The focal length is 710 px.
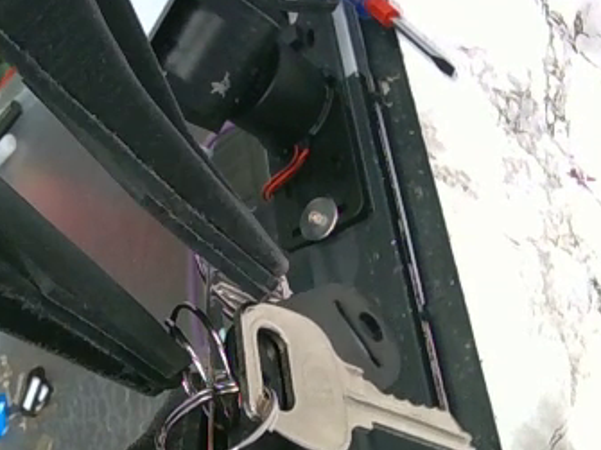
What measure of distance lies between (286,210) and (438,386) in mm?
170

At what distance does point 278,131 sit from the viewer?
0.480 metres

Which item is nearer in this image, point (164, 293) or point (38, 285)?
point (38, 285)

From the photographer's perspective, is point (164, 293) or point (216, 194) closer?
point (216, 194)

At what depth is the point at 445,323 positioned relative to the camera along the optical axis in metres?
0.396

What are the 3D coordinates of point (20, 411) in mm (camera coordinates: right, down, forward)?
(-266, 176, 638)

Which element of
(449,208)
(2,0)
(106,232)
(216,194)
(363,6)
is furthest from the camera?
(106,232)

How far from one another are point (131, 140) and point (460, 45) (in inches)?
15.43

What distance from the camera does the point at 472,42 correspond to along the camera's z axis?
444 mm

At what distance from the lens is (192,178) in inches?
3.74

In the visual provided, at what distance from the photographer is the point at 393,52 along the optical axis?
0.487 m

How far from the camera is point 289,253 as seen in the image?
486mm

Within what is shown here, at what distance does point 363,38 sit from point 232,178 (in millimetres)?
140

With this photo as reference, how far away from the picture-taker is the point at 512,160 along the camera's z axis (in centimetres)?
39.9

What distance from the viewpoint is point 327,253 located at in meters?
0.464

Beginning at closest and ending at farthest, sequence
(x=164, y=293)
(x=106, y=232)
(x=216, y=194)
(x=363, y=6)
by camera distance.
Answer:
(x=216, y=194), (x=363, y=6), (x=164, y=293), (x=106, y=232)

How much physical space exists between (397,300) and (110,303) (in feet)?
1.070

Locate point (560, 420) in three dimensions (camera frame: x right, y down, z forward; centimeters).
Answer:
(12.4, 9.4, 33.5)

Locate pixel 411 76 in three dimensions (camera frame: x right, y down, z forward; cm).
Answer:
(7.0, -9.4, 46.8)

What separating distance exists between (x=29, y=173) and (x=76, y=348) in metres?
0.746

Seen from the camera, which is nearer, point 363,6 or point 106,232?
point 363,6

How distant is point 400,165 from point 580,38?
12.2cm

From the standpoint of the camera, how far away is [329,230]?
1.511 ft
